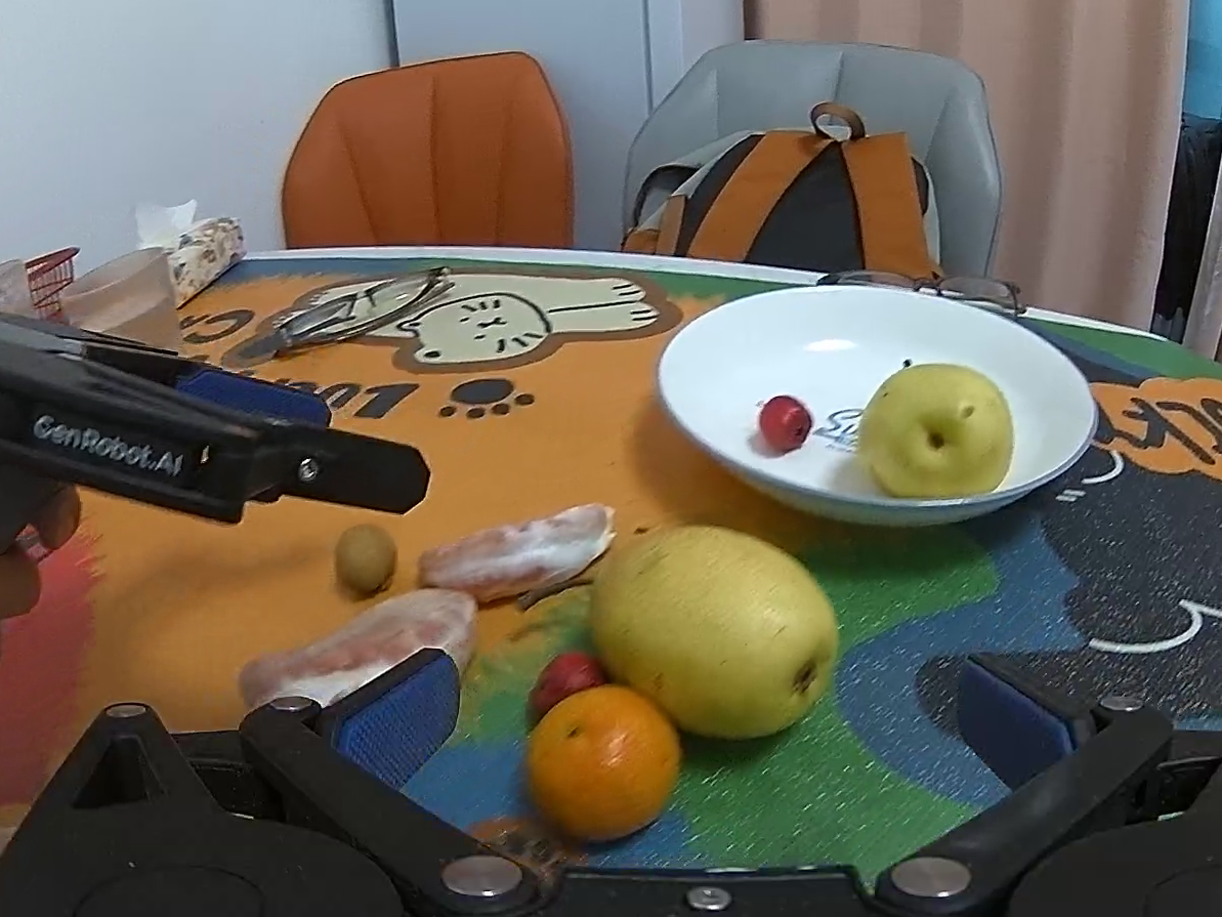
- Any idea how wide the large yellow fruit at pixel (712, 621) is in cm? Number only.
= 7.1
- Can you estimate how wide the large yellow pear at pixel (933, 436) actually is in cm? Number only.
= 5.9
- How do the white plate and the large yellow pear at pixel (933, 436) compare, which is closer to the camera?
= large yellow pear
